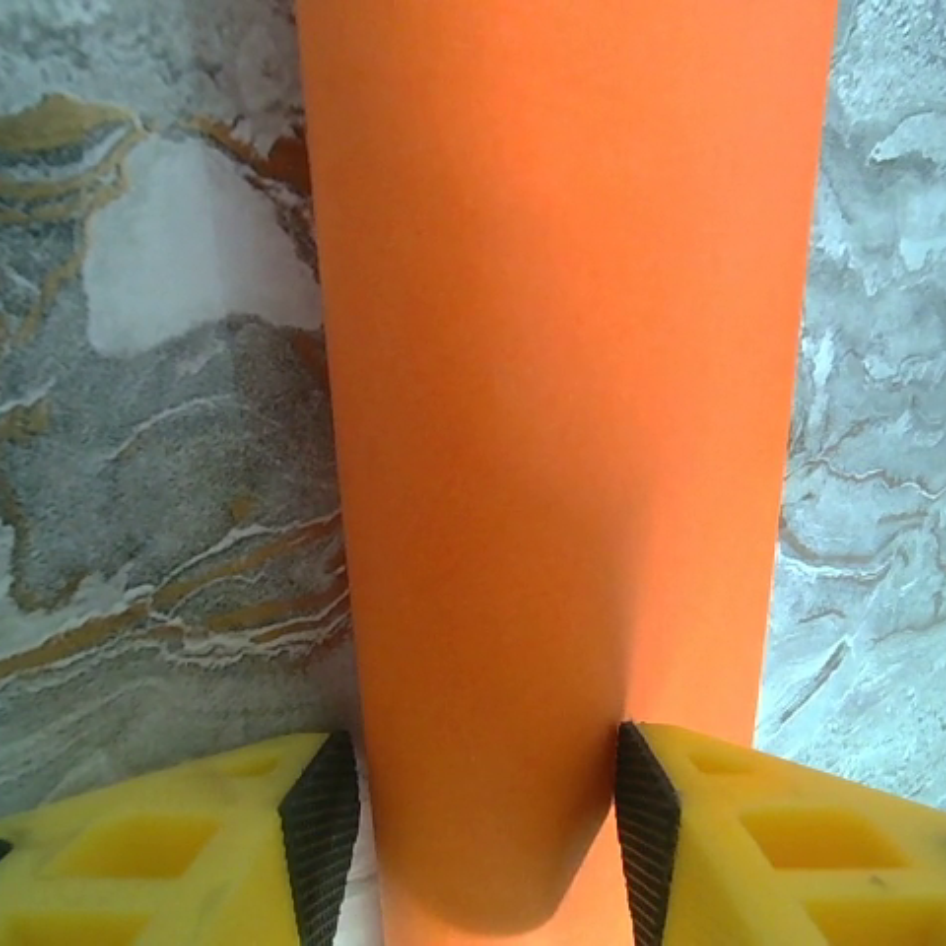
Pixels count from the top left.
* **the paper at pixel column 558, row 395 distance from viewpoint:** 8 centimetres
* **TCP correction for the paper at pixel column 558, row 395:** Right: 1 centimetre and up: 5 centimetres
